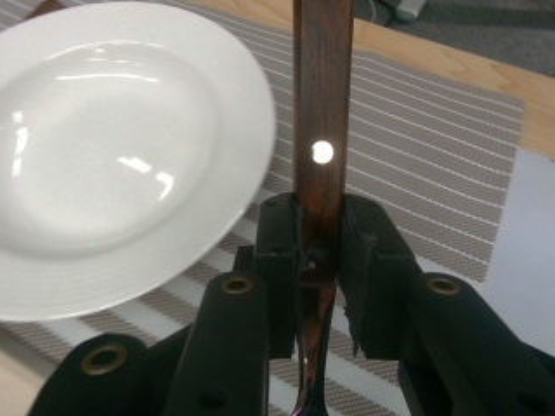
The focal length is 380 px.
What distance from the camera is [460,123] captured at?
25.1 cm

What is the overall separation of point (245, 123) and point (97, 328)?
135 mm

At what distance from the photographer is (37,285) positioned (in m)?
0.176

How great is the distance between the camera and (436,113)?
25.6 cm

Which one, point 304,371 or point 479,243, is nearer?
point 304,371

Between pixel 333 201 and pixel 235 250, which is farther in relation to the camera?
pixel 235 250

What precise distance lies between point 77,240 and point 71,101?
10.6 cm

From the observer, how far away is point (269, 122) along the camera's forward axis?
0.683 ft

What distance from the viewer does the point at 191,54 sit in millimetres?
243

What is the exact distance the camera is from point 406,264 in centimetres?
7.2

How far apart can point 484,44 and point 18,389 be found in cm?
137.9

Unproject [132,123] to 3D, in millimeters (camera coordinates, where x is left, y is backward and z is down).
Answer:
(94, -246, -55)

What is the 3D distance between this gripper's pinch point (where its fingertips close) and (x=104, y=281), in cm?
11.2

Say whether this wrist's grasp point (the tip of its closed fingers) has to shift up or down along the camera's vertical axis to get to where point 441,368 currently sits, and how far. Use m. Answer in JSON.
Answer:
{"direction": "down", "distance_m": 0.017}

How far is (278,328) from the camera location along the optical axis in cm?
7.4

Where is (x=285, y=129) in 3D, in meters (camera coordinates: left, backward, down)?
(-0.005, -0.250, -0.052)

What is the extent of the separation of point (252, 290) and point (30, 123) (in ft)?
0.809

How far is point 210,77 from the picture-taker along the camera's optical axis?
235 mm

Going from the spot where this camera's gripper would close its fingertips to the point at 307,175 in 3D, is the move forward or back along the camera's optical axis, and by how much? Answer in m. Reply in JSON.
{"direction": "back", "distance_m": 0.028}

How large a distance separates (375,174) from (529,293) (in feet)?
0.345

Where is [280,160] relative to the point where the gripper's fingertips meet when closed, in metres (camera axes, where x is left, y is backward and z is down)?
(0.008, -0.127, -0.037)

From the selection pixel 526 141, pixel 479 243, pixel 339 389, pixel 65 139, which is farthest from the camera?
pixel 526 141

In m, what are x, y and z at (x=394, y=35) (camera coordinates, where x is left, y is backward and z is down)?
(-0.099, -0.318, -0.147)

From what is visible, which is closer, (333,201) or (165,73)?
(333,201)

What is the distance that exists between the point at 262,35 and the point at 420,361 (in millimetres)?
292

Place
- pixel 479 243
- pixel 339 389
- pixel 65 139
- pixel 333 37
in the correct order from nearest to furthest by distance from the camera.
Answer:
pixel 333 37
pixel 339 389
pixel 479 243
pixel 65 139

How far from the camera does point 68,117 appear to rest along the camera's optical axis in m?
0.250
